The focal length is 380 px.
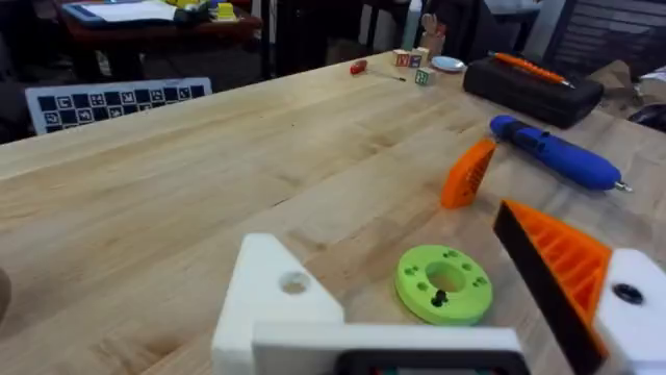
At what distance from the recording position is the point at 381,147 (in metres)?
0.585

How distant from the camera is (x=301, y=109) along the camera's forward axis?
662 mm

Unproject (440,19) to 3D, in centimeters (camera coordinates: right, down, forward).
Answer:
(44.2, -68.7, 151.6)

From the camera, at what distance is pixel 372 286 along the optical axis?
1.192ft

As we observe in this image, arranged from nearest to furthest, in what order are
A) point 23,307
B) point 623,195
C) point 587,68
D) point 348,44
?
1. point 23,307
2. point 623,195
3. point 587,68
4. point 348,44

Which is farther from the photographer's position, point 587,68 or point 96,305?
point 587,68

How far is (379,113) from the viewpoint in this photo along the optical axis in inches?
27.09

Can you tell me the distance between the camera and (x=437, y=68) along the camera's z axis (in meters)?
0.915

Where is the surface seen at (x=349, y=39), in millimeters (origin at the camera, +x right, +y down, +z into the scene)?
(130, -1035, 2579)

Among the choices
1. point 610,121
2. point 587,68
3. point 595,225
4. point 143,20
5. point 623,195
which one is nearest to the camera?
point 595,225

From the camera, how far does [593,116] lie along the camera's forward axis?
783mm

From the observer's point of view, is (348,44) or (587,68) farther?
(348,44)

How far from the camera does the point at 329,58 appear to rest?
8.116ft

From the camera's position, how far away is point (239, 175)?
1.600ft

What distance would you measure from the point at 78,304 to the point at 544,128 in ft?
2.479

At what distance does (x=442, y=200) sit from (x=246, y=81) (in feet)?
9.233

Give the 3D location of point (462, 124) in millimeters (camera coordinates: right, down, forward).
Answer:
(239, -120, 683)

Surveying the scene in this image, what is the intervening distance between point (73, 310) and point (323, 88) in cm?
57.4

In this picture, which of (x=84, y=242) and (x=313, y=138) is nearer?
(x=84, y=242)

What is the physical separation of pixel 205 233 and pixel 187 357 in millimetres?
137

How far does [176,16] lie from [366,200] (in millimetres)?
1212

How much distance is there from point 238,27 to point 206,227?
1.294 m

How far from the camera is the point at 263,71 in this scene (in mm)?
2859
